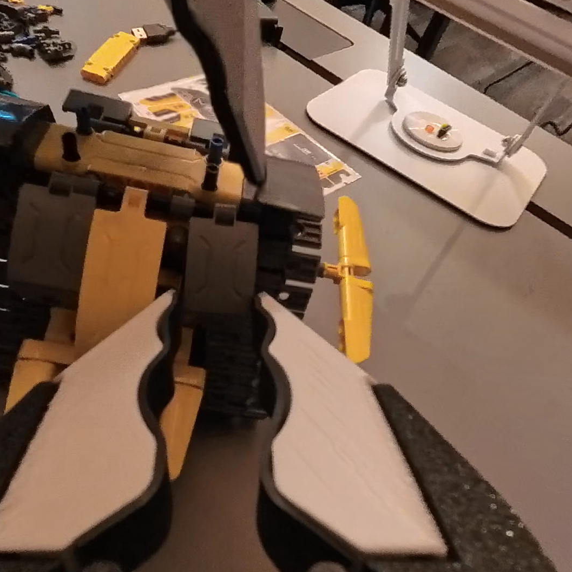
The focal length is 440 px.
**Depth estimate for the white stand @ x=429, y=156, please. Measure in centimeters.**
Estimated at 46.2 cm.

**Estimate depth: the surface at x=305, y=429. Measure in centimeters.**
It's roughly 8.2 cm from the lens.

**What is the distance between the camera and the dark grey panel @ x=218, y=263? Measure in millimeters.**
149 mm from the camera.

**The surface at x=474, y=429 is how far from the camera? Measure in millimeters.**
278 mm or so.

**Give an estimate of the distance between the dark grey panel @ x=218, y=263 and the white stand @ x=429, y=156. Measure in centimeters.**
roughly 36.7 cm

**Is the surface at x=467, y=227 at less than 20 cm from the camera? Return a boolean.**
False

